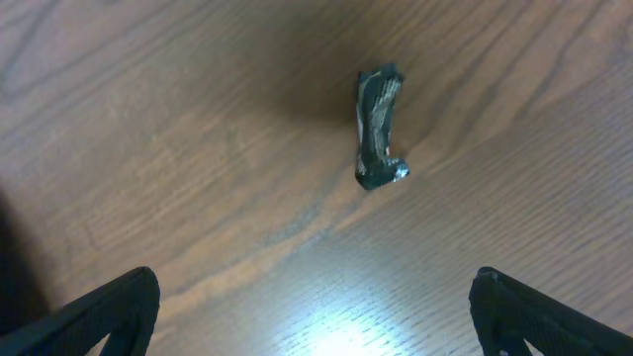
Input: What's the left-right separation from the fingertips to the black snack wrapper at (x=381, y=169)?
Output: 42 mm right or so.
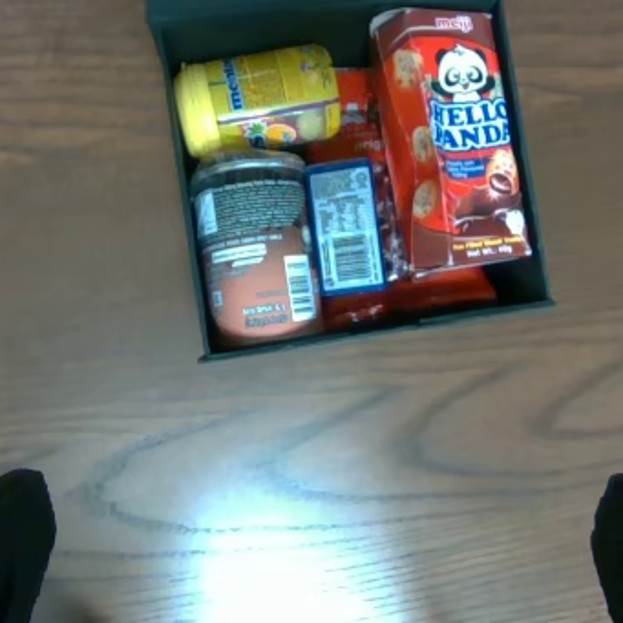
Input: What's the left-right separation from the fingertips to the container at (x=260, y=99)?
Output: 32 mm left or so.
